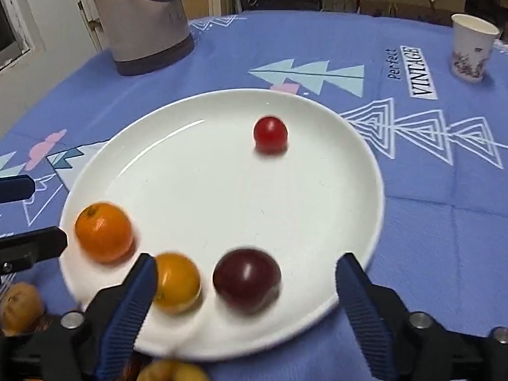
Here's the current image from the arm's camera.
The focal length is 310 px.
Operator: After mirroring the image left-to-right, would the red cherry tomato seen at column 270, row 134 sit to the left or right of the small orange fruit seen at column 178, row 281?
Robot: left
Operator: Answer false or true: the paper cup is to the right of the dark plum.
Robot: true
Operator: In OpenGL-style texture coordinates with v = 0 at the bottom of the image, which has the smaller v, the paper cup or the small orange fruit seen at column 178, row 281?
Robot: the small orange fruit
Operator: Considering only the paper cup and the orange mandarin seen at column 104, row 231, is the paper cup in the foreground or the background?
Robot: the background
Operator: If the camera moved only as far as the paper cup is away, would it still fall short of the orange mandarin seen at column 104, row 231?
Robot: no
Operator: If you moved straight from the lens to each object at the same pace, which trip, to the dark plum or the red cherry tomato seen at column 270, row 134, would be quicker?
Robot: the dark plum
